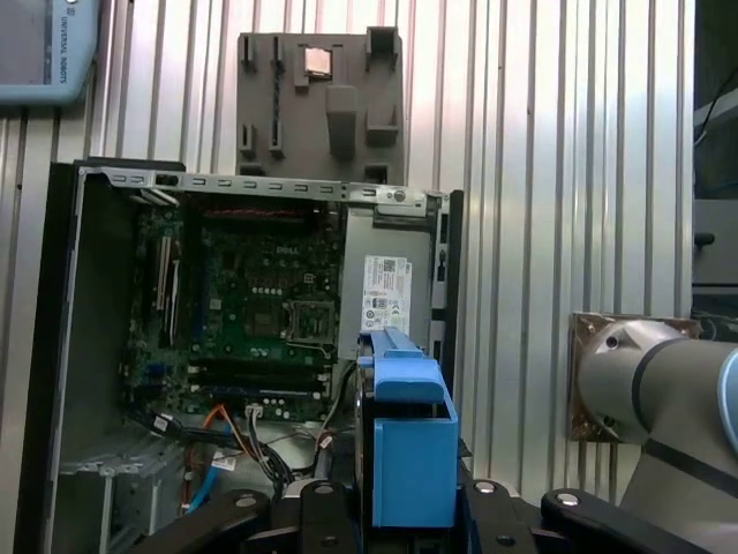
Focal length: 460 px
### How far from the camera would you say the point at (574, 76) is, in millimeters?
The z-distance from the camera to the point at (574, 76) is 595 millimeters.

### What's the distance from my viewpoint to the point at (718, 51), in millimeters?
In camera coordinates, the point at (718, 51) has a depth of 1445 millimeters.

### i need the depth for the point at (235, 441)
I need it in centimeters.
The point at (235, 441) sits 48.9 centimeters from the camera.

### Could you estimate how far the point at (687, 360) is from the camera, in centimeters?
The distance from the camera to the point at (687, 360) is 42.8 centimeters.

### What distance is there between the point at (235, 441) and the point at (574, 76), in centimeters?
The distance of the point at (235, 441) from the point at (574, 76) is about 61.3 centimeters.

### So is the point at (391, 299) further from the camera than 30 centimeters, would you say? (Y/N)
Y

